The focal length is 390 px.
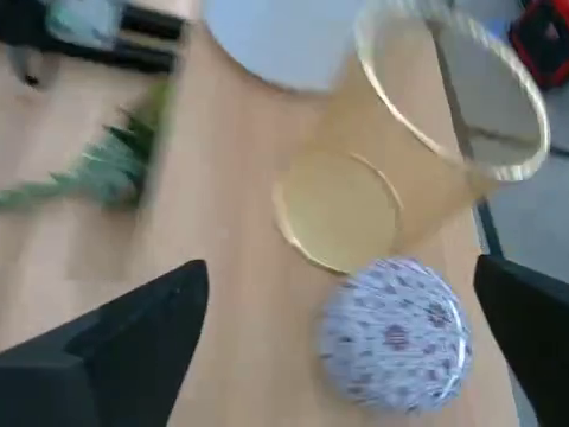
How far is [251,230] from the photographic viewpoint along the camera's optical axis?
18.9cm

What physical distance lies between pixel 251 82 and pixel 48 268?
0.666ft

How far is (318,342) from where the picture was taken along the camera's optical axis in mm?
165

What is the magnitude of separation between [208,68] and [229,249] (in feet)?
0.374

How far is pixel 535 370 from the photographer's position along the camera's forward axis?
0.258ft

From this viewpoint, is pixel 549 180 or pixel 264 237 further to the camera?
pixel 549 180

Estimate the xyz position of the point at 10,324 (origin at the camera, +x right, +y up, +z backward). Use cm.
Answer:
(-18.5, -7.5, -27.1)

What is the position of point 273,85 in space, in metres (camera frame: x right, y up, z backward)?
(-0.007, 0.078, -0.238)

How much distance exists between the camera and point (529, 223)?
1727mm

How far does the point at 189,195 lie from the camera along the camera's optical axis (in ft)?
0.619

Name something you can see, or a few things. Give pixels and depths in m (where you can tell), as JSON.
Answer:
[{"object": "clear yellowish cup", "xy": [428, 154]}, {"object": "blue-and-white patterned ball", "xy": [396, 335], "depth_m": 0.145}]

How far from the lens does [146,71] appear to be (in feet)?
1.297

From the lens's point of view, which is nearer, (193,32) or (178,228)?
(178,228)

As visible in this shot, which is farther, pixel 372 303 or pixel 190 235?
pixel 190 235

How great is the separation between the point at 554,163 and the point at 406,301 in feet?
7.652

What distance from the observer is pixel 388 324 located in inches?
5.77

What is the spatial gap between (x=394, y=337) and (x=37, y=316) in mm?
252

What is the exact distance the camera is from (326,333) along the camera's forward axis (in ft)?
0.511
